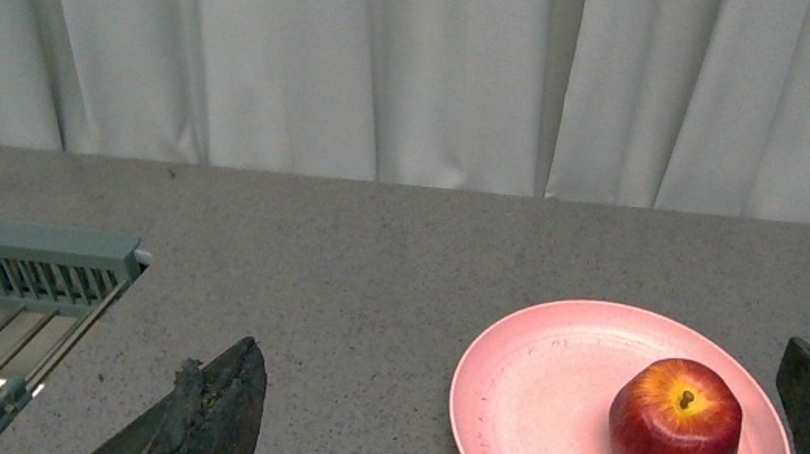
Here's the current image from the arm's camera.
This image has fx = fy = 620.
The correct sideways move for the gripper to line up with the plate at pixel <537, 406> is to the right.
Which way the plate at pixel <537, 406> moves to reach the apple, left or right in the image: right.
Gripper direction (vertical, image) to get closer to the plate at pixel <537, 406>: down.
